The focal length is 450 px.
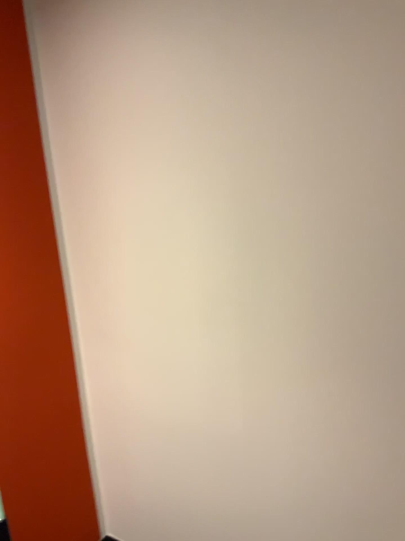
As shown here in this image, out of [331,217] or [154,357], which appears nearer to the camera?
[331,217]

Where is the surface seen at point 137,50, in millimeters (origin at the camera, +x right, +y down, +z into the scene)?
(-179, -591, 1238)

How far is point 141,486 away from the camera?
1.57 metres

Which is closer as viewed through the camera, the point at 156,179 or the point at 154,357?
the point at 156,179

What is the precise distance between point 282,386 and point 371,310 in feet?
1.07

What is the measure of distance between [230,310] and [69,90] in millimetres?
845

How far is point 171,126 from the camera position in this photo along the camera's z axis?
1228 mm

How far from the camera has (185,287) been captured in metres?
1.30

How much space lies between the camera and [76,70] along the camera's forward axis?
1.37 m

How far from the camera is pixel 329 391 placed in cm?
113

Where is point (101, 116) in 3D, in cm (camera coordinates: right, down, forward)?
(-30, -45, 135)

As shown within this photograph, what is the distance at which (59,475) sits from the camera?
1567mm

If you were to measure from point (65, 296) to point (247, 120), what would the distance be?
0.89m

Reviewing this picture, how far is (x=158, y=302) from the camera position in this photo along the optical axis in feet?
4.49

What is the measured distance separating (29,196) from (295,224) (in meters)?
0.86

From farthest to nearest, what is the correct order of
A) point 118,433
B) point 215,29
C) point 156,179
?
point 118,433 > point 156,179 > point 215,29

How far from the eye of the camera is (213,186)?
120 cm

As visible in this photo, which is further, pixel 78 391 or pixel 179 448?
pixel 78 391

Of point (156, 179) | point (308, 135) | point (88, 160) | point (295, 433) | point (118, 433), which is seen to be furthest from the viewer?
point (118, 433)

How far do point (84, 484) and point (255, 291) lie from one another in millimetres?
1060

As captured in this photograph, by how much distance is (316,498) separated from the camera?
1.21m

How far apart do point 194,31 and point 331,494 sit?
49.3 inches

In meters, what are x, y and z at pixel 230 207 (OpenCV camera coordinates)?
(0.07, -0.15, 1.18)
